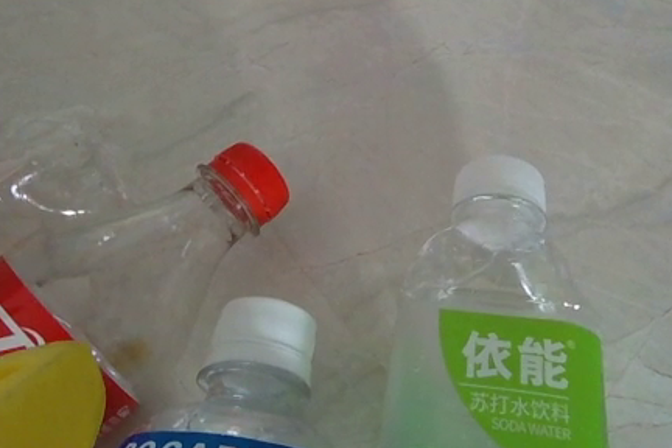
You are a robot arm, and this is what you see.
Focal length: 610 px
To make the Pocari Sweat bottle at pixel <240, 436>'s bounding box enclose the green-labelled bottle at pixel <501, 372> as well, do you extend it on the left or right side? right
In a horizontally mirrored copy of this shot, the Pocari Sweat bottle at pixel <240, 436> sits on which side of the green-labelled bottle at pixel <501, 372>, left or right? right
